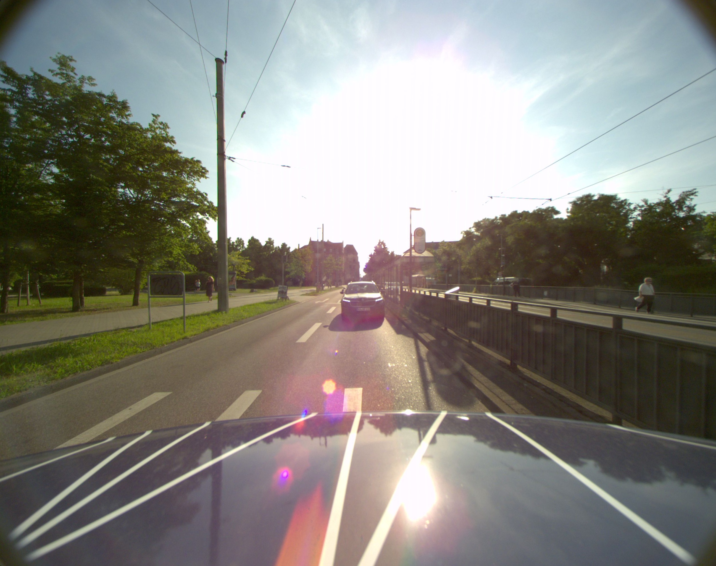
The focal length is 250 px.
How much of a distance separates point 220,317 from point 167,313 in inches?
122

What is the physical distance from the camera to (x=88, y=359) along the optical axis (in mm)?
4918

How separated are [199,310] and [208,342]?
6.65 metres

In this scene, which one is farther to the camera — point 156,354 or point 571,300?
point 571,300

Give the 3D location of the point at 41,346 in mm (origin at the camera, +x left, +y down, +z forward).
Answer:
(7498, 1439, 5932)

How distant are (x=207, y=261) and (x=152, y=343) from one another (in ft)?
174

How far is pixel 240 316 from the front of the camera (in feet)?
37.9

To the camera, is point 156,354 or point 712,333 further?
point 712,333

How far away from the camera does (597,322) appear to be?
1031cm

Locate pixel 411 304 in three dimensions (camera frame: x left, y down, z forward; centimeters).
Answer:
(-219, 81, 1059)

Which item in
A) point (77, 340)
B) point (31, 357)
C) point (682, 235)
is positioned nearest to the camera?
point (31, 357)

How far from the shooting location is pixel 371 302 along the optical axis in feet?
32.9

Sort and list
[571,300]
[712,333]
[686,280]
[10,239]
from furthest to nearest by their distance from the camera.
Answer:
[686,280], [571,300], [10,239], [712,333]

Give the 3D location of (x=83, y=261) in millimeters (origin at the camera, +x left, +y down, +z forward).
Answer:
(11992, -1067, 10945)

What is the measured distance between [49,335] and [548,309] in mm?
21038

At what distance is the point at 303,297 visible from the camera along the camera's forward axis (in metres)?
25.1

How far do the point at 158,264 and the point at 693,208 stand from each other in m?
53.8

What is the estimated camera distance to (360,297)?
10408 mm

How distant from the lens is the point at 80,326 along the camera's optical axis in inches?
326

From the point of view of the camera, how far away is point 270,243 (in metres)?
68.4

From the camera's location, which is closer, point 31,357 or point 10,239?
point 31,357

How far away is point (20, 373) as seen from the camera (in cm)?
425

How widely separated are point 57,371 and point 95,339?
97.3 inches
